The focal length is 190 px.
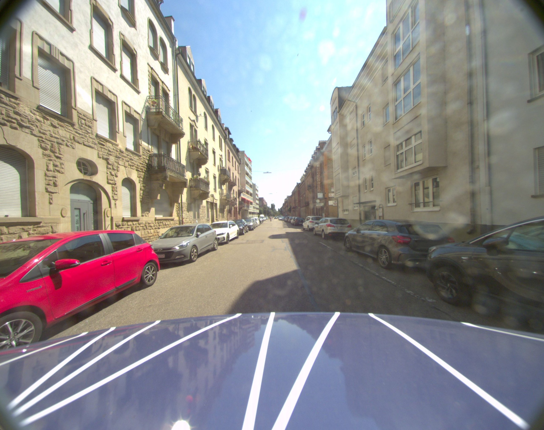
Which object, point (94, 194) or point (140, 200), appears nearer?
point (94, 194)

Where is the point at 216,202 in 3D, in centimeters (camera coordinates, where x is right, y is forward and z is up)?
(-756, 2555, 190)

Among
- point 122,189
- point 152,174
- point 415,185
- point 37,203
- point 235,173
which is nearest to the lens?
point 37,203

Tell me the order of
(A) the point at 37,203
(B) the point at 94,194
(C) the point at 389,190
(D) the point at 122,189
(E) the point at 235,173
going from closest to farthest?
(A) the point at 37,203
(B) the point at 94,194
(D) the point at 122,189
(C) the point at 389,190
(E) the point at 235,173

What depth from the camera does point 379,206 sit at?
14.0 m

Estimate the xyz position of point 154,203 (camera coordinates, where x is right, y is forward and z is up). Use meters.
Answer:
(-7.64, 12.35, 0.85)

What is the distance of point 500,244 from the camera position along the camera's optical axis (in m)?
2.61

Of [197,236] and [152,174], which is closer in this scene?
[197,236]

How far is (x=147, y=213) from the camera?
443 inches

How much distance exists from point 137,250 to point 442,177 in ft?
38.7

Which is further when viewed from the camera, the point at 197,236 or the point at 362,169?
the point at 362,169

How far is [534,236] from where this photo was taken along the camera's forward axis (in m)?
2.33

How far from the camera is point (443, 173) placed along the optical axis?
27.8ft

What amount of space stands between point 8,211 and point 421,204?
15964 mm

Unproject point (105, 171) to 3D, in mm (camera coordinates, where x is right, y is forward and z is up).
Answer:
(-7411, 8455, 2026)

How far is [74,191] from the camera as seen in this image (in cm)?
738

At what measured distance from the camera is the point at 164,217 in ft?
43.9

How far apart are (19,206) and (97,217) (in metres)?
2.52

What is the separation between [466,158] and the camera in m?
7.42

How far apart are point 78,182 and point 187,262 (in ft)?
17.2

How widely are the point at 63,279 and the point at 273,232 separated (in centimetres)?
1759

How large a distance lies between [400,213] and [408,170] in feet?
9.79

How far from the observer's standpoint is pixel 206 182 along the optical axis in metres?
19.3
